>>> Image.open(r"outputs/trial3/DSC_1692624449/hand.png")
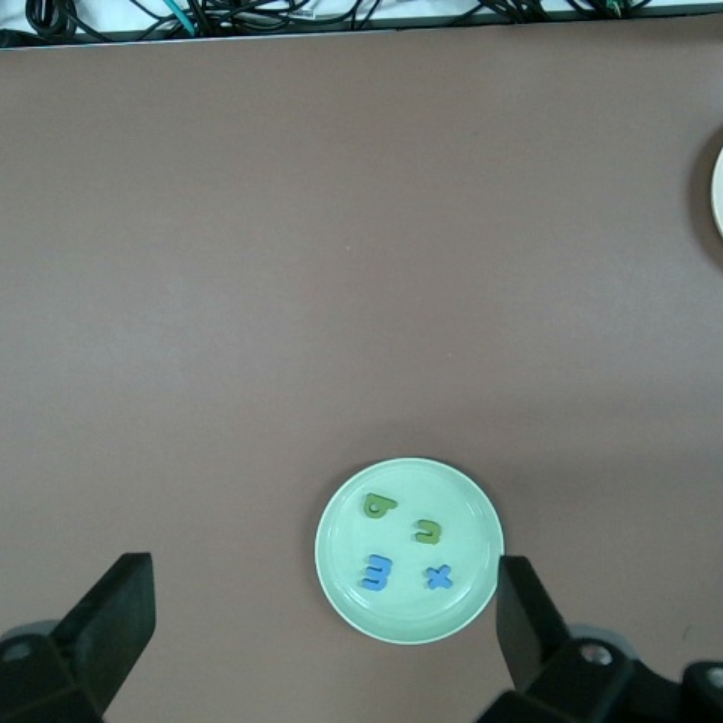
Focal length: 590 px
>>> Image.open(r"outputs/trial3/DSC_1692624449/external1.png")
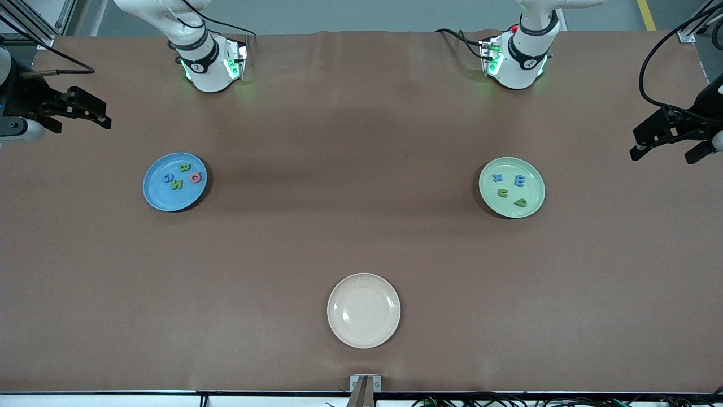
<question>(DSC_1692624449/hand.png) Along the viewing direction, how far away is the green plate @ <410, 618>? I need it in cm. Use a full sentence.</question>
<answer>From the look of it, the green plate @ <410, 618> is 63.4 cm from the camera.</answer>
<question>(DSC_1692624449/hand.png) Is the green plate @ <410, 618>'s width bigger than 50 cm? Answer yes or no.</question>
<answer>No.</answer>
